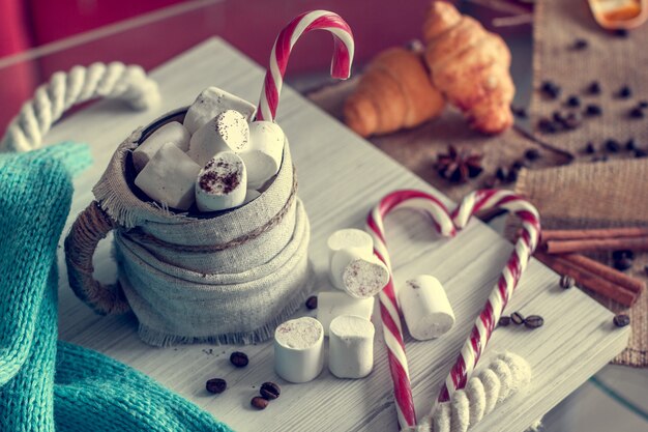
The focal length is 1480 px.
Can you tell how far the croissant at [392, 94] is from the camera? The croissant at [392, 94] sits about 0.940 metres away.
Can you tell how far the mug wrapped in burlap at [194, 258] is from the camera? The mug wrapped in burlap at [194, 258] sits about 0.691 metres away.
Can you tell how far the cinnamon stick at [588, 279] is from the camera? The cinnamon stick at [588, 279] sits about 0.842 metres away.
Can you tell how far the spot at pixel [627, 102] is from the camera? The spot at pixel [627, 102] sits about 1.002 metres away.
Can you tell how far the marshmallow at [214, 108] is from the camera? The marshmallow at [214, 108] sits about 0.701 metres away.
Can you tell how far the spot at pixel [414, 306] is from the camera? The spot at pixel [414, 306] sits about 0.737 metres away.
